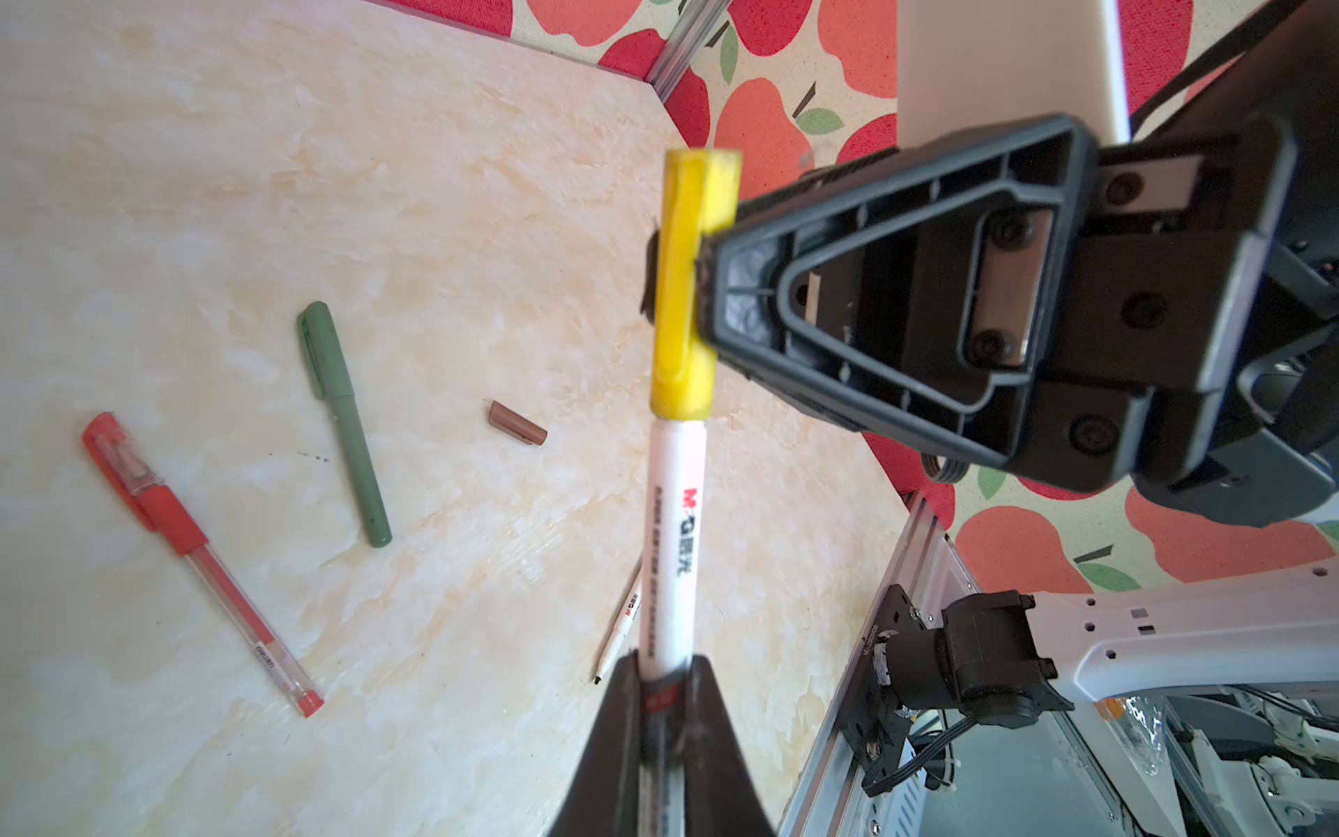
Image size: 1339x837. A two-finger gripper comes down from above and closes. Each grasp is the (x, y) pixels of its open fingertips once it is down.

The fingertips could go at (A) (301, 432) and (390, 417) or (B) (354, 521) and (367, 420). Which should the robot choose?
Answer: A

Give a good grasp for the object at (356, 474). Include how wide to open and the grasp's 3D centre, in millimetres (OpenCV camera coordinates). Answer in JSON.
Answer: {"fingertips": [[311, 429], [381, 417]], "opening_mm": 34, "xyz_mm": [-176, 7, 263]}

